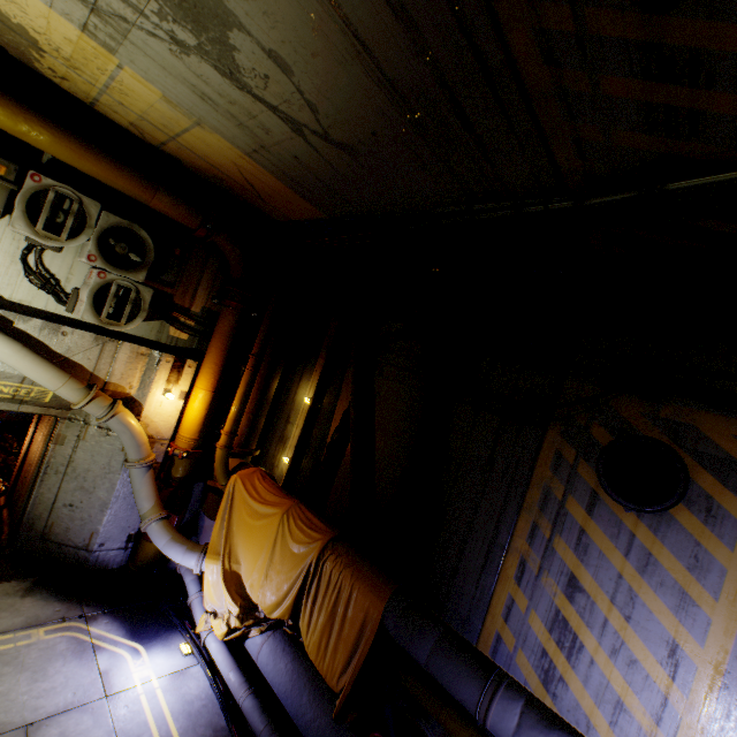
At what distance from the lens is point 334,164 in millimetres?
4559

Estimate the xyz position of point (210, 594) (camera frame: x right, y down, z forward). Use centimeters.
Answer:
(-256, 366, 596)

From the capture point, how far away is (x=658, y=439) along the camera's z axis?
4109 mm

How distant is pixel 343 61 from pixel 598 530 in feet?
17.6

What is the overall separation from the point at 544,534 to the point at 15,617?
731cm

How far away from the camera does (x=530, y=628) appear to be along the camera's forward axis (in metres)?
4.45

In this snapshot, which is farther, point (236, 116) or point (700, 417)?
point (236, 116)

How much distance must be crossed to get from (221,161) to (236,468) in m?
5.29

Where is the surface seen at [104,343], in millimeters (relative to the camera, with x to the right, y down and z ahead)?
(-4303, -403, 6000)

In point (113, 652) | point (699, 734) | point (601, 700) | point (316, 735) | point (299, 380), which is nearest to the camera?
point (699, 734)

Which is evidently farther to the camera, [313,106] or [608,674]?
[608,674]

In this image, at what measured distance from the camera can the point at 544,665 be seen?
4273 mm

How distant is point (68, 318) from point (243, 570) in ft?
16.1

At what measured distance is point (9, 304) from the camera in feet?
17.5

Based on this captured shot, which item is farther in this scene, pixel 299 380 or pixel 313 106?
pixel 299 380

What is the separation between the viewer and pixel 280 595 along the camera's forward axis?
5.42 metres

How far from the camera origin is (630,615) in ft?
12.8

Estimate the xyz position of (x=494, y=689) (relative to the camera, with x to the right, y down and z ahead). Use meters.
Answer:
(1.21, 3.07, 3.53)

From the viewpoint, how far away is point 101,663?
4.95 meters

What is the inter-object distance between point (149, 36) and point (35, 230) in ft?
10.1

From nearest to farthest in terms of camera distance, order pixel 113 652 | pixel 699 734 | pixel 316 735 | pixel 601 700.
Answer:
1. pixel 699 734
2. pixel 601 700
3. pixel 316 735
4. pixel 113 652

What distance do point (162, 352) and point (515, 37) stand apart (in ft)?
21.3

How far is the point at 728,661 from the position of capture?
340cm
